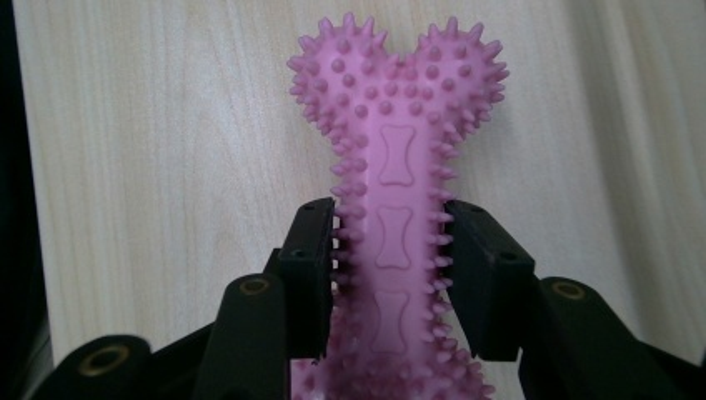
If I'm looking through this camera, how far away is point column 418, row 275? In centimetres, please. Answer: Depth: 7.5 centimetres.
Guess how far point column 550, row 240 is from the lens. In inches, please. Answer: The camera is 4.7 inches from point column 550, row 240.
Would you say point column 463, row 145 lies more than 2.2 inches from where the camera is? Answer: yes
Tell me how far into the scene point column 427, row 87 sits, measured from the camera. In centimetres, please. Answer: 7.9 centimetres or so.
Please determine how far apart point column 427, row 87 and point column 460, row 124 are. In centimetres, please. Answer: Roughly 1.2 centimetres in a straight line.
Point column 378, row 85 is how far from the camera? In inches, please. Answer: Close to 3.2 inches.
